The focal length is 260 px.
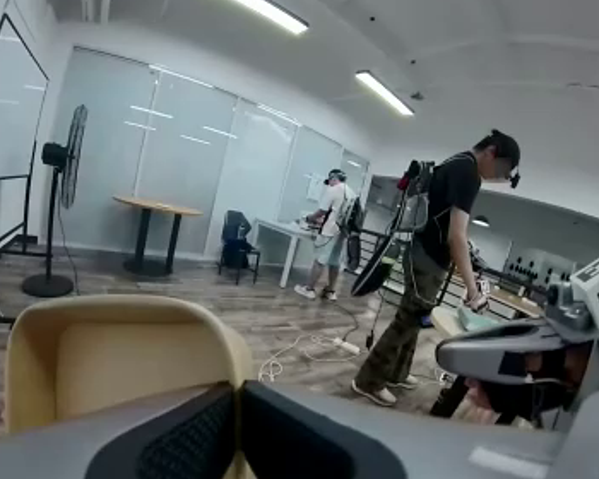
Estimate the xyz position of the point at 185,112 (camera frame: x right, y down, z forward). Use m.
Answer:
(-1.405, -1.703, 2.980)

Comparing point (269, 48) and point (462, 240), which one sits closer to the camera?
point (462, 240)

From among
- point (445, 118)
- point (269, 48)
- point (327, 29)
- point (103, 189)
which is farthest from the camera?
point (445, 118)

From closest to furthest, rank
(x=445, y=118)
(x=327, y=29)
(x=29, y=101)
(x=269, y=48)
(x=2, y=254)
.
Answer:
1. (x=29, y=101)
2. (x=2, y=254)
3. (x=327, y=29)
4. (x=269, y=48)
5. (x=445, y=118)

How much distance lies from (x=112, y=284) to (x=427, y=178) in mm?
2536

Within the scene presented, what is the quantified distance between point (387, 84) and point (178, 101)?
3434 millimetres

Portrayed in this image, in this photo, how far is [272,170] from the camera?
13.312ft

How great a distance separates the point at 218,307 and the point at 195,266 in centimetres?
123.0

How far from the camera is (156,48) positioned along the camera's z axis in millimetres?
2534

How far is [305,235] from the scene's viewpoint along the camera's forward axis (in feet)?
11.017

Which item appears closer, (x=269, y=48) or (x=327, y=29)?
(x=327, y=29)

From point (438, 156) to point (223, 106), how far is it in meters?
3.851

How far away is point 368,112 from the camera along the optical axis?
17.221ft

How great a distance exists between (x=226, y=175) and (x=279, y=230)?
1.111m

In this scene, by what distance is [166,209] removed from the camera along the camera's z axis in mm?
2234

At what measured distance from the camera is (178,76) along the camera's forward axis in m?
2.805

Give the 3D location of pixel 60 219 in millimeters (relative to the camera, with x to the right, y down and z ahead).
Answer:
(-2607, -277, 2105)

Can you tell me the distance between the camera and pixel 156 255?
3.097 meters

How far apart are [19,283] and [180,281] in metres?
1.537

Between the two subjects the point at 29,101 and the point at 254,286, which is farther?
the point at 254,286

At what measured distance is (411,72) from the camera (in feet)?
13.010

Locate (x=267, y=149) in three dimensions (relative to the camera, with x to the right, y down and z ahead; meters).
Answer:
(-0.456, -1.401, 3.917)

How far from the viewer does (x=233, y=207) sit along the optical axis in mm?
3752
